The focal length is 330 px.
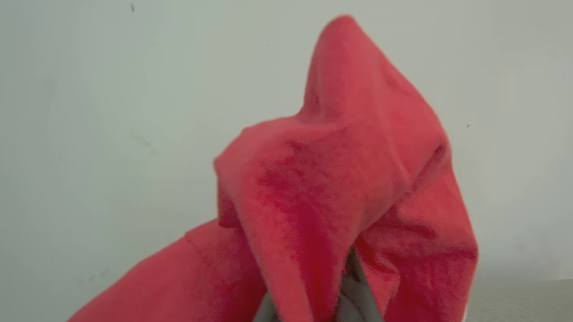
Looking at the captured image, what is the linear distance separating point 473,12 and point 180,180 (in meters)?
0.494

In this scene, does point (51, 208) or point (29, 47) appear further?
point (51, 208)

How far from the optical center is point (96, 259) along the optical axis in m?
0.493

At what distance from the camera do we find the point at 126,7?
0.413m

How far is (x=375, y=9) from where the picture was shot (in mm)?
466

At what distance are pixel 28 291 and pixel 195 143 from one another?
0.328 meters

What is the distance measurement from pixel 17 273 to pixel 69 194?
0.481 ft

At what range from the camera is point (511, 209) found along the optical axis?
24.57 inches

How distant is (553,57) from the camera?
0.535m

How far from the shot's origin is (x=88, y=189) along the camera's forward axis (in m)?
0.462

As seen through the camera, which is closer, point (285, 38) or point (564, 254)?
point (285, 38)

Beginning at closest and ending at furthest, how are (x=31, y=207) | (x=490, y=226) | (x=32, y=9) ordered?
(x=32, y=9)
(x=31, y=207)
(x=490, y=226)

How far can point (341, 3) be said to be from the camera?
45.5 centimetres

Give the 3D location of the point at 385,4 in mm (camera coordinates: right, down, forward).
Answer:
(135, -212, 465)

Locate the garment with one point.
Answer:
(325, 210)

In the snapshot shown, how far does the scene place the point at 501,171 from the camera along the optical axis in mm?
589

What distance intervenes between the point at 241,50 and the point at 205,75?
5.5cm

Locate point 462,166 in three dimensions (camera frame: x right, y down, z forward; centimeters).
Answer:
(31.4, 0.8, 56.5)
